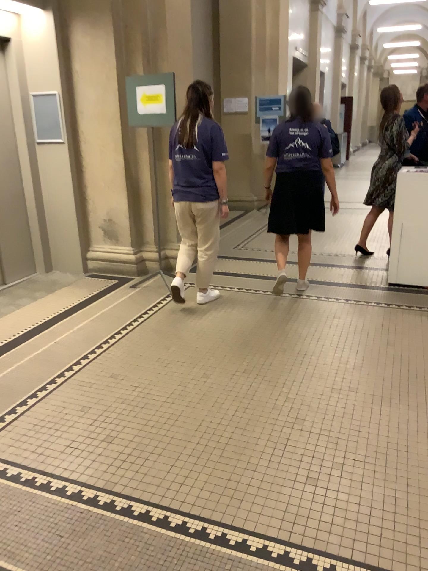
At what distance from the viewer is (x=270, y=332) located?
3434 millimetres

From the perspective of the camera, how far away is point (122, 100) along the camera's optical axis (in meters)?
4.33

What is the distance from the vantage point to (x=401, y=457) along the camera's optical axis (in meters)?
2.12

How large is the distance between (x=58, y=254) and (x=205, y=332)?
227cm

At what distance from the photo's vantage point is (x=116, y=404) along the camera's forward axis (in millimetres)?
2592

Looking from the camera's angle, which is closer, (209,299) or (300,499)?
(300,499)

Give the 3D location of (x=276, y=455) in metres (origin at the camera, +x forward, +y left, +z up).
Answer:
(2.15, -0.29, -0.79)

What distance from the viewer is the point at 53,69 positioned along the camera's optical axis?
4.42 metres

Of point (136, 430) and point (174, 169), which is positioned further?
point (174, 169)

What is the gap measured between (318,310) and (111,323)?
5.37 feet

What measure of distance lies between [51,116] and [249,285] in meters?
2.49

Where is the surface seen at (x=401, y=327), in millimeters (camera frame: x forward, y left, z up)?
(3467, -1371, -354)

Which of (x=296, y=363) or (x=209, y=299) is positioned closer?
(x=296, y=363)

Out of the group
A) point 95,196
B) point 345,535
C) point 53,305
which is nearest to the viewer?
point 345,535

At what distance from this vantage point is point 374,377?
9.18 feet

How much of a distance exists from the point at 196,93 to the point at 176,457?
254cm

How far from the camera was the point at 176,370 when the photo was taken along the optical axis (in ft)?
9.64

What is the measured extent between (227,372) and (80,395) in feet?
2.85

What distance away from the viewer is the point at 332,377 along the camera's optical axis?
2807 mm

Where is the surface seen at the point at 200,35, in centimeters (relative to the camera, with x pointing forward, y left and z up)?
(499, 13, 255)

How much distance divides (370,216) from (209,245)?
6.32 ft

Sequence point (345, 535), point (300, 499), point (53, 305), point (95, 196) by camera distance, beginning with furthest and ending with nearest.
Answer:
point (95, 196), point (53, 305), point (300, 499), point (345, 535)

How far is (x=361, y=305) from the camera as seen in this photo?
390 centimetres
